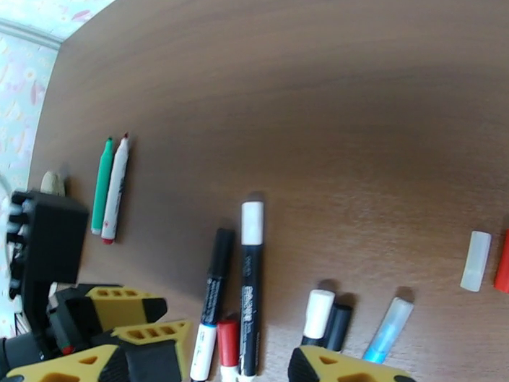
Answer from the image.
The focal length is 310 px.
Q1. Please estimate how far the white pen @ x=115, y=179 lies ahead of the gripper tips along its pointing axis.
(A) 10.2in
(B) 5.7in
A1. A

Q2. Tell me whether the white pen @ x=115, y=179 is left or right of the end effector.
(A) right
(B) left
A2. B

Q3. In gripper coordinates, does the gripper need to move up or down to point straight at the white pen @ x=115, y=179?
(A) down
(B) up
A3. A

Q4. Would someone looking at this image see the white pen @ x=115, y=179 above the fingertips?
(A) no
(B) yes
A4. B

